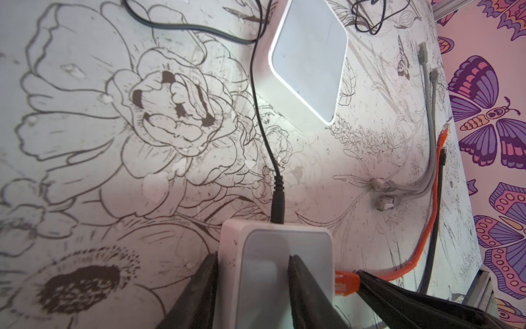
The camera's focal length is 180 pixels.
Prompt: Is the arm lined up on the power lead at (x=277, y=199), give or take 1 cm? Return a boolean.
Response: false

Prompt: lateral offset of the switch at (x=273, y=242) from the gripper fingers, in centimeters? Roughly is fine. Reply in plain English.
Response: I need to move sideways to line up with the switch at (x=273, y=242), and the move is 1 cm to the right.

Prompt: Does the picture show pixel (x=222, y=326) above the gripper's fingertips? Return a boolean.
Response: False.

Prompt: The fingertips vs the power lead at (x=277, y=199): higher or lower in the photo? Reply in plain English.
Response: The fingertips are lower in the photo.

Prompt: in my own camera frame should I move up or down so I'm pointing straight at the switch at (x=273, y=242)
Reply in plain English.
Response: In the wrist camera frame, the gripper points at the switch at (x=273, y=242) by going up.

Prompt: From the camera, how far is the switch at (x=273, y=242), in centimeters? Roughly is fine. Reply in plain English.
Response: As far as I can tell, the switch at (x=273, y=242) is 9 cm from the camera.

